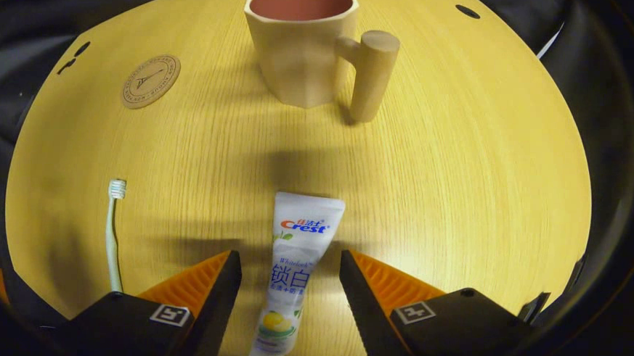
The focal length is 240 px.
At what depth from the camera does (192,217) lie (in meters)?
0.166

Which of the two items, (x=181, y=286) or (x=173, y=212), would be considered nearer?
(x=181, y=286)

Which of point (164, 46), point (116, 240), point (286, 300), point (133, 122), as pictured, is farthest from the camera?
point (164, 46)

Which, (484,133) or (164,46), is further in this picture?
(164,46)

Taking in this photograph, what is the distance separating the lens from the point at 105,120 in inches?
7.56

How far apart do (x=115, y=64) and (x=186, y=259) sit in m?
0.347

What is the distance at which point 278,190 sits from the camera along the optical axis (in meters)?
0.173

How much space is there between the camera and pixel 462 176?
0.174 meters

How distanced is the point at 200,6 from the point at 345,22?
32.8 cm

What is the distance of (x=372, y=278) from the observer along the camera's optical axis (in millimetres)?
111

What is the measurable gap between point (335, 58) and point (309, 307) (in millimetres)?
200

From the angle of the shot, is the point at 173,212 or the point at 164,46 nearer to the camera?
the point at 173,212

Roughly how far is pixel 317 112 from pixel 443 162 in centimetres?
11.9

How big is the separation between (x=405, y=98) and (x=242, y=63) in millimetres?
171

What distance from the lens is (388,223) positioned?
0.166 meters

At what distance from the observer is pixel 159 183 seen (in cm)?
17.3

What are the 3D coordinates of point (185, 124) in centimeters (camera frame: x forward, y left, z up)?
(18.9, 12.3, 5.5)

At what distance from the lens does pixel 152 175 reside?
0.175 metres

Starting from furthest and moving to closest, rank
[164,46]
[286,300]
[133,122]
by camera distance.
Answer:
[164,46] > [133,122] > [286,300]

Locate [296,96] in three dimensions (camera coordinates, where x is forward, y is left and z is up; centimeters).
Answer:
(17.4, 1.5, 7.4)

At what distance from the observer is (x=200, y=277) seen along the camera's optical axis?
0.337 ft

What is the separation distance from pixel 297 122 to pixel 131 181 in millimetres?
174

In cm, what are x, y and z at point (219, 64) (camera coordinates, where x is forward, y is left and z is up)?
(20.8, 10.4, 13.8)
